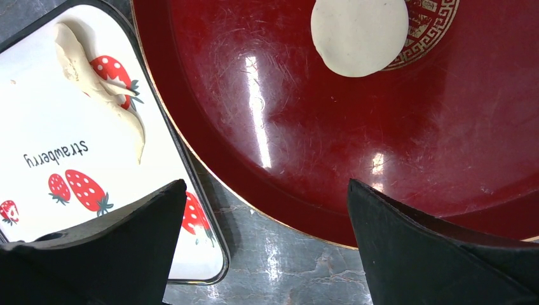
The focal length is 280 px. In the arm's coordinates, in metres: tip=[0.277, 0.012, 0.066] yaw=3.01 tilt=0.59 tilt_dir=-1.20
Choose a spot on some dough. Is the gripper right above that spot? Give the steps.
Dough: pixel (358, 27)
Where the gripper would land: (292, 148)
Error right in the image ≈ 0.039 m
Error up in the image ≈ 0.080 m
Image right, in the arm's axes = (cos(yaw), sin(yaw)) = (cos(3.01), sin(3.01)) = (-0.991, 0.131)
Image up, in the arm's axes = (-sin(yaw), cos(yaw)) = (-0.131, -0.991)
Move = error right × image right + error up × image up = 0.039 × (-0.991, 0.131) + 0.080 × (-0.131, -0.991) = (-0.049, -0.074) m
Goal = tip + move = (0.277, 0.012) + (-0.049, -0.074) = (0.228, -0.062) m
Distance to move = √((-0.049)² + (-0.074)²) = 0.089 m
Lined up (within 0.02 m)? 0.089 ≥ 0.02, so no
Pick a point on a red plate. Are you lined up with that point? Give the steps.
Red plate: pixel (423, 128)
Where the gripper would land: (292, 148)
Error right in the image ≈ 0.083 m
Error up in the image ≈ 0.022 m
Image right, in the arm's axes = (cos(yaw), sin(yaw)) = (cos(3.01), sin(3.01)) = (-0.991, 0.131)
Image up, in the arm's axes = (-sin(yaw), cos(yaw)) = (-0.131, -0.991)
Move = error right × image right + error up × image up = 0.083 × (-0.991, 0.131) + 0.022 × (-0.131, -0.991) = (-0.085, -0.011) m
Goal = tip + move = (0.277, 0.012) + (-0.085, -0.011) = (0.192, 0.001) m
Distance to move = √((-0.085)² + (-0.011)²) = 0.086 m
Lined up (within 0.02 m)? 0.086 ≥ 0.02, so no
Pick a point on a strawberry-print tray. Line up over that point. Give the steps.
Strawberry-print tray: pixel (70, 179)
Where the gripper would land: (292, 148)
Error right in the image ≈ -0.248 m
Error up in the image ≈ -0.064 m
Image right, in the arm's axes = (cos(yaw), sin(yaw)) = (cos(3.01), sin(3.01)) = (-0.991, 0.131)
Image up, in the arm's axes = (-sin(yaw), cos(yaw)) = (-0.131, -0.991)
Move = error right × image right + error up × image up = -0.248 × (-0.991, 0.131) + (-0.064) × (-0.131, -0.991) = (0.254, 0.031) m
Goal = tip + move = (0.277, 0.012) + (0.254, 0.031) = (0.531, 0.043) m
Distance to move = √(0.254² + 0.031²) = 0.256 m
Already lined up (within 0.02 m)? 0.256 ≥ 0.02, so no
